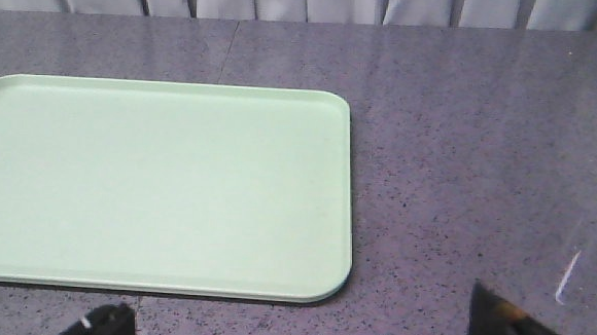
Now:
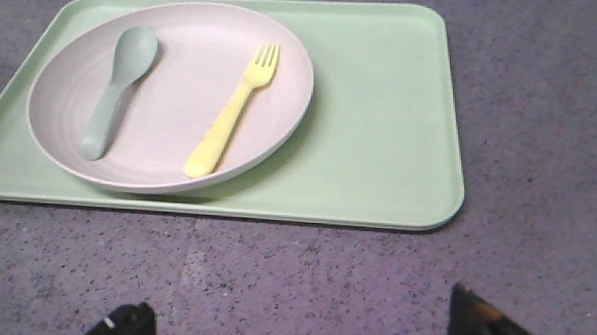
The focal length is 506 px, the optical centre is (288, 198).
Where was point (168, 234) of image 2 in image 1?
hidden
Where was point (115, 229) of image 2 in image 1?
[54, 307]
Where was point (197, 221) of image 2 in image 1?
[143, 298]
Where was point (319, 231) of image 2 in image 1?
[272, 307]
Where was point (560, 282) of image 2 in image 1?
out of view
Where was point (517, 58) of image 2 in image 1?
[463, 140]
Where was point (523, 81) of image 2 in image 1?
[470, 162]
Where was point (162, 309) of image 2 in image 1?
out of view
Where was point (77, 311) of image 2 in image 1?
out of view
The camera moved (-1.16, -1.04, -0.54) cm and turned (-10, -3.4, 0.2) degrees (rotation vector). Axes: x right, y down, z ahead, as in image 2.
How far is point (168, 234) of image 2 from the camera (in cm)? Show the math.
Match in image 1: hidden, so can't triangulate
Depth by eye: about 35.1 cm
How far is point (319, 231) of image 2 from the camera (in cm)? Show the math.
Match in image 1: (272, 307)
Lens distortion: small
Corrected for the turn = (272, 307) rotated by (10, 3.4, -0.2) degrees = (302, 217)
Disparity in x = 302 - 319 = -17 px
Pixels from centre = 302 - 288 = 14 px
Depth = (focal length * move right - pixels from centre * move ahead) / disparity = (506 * (-1.16) - 14 * (-0.54)) / (-17) = (-586.96 - (-7.56)) / (-17) = -579.4 / (-17) = 34.1 cm
